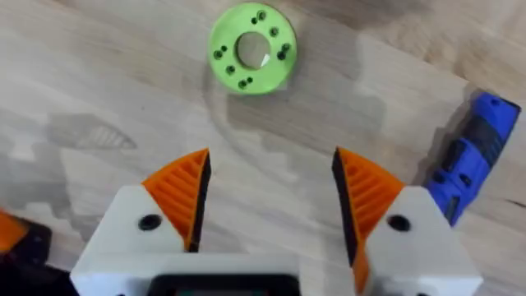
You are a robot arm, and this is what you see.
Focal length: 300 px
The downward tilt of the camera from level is 67 deg.
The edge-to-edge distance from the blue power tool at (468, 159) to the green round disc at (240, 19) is 7.4 in.
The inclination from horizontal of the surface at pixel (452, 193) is 16 deg.
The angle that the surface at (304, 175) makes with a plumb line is 90 deg.
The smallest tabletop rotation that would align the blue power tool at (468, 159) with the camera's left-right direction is 71 deg.
